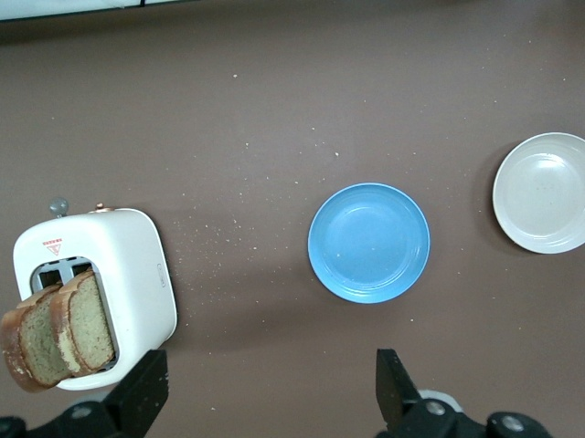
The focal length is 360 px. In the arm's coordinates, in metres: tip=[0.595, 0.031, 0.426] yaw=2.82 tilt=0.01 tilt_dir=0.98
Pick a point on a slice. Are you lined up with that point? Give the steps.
Slice: pixel (37, 367)
Spot straight below the gripper: (290, 234)
Error right in the picture ≈ -0.271 m
Error up in the picture ≈ -0.110 m
Picture right, in the arm's axes = (cos(yaw), sin(yaw)) = (cos(2.82), sin(2.82)) = (-0.949, 0.316)
Picture up, in the arm's axes = (-sin(yaw), cos(yaw)) = (-0.316, -0.949)
Move = error right × picture right + error up × picture up = -0.271 × (-0.949, 0.316) + (-0.110) × (-0.316, -0.949) = (0.292, 0.019) m
Goal = tip + move = (0.595, 0.031) + (0.292, 0.019) = (0.887, 0.050) m
Length of the move = √(0.292² + 0.019²) = 0.293 m
Lined up (within 0.02 m)? 0.293 ≥ 0.02, so no
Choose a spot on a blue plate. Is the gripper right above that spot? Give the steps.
Blue plate: pixel (368, 233)
Spot straight below the gripper: (290, 234)
Error right in the picture ≈ 0.130 m
Error up in the picture ≈ 0.002 m
Picture right, in the arm's axes = (cos(yaw), sin(yaw)) = (cos(2.82), sin(2.82)) = (-0.949, 0.316)
Picture up, in the arm's axes = (-sin(yaw), cos(yaw)) = (-0.316, -0.949)
Move = error right × picture right + error up × picture up = 0.130 × (-0.949, 0.316) + 0.002 × (-0.316, -0.949) = (-0.124, 0.039) m
Goal = tip + move = (0.595, 0.031) + (-0.124, 0.039) = (0.471, 0.070) m
Length of the move = √((-0.124)² + 0.039²) = 0.130 m
Lined up (within 0.02 m)? 0.130 ≥ 0.02, so no
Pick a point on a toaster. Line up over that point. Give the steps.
Toaster: pixel (112, 241)
Spot straight below the gripper: (290, 234)
Error right in the picture ≈ -0.222 m
Error up in the picture ≈ 0.015 m
Picture right, in the arm's axes = (cos(yaw), sin(yaw)) = (cos(2.82), sin(2.82)) = (-0.949, 0.316)
Picture up, in the arm's axes = (-sin(yaw), cos(yaw)) = (-0.316, -0.949)
Move = error right × picture right + error up × picture up = -0.222 × (-0.949, 0.316) + 0.015 × (-0.316, -0.949) = (0.206, -0.084) m
Goal = tip + move = (0.595, 0.031) + (0.206, -0.084) = (0.801, -0.053) m
Length of the move = √(0.206² + (-0.084)²) = 0.222 m
Lined up to begin with (within 0.02 m)? 0.222 ≥ 0.02, so no
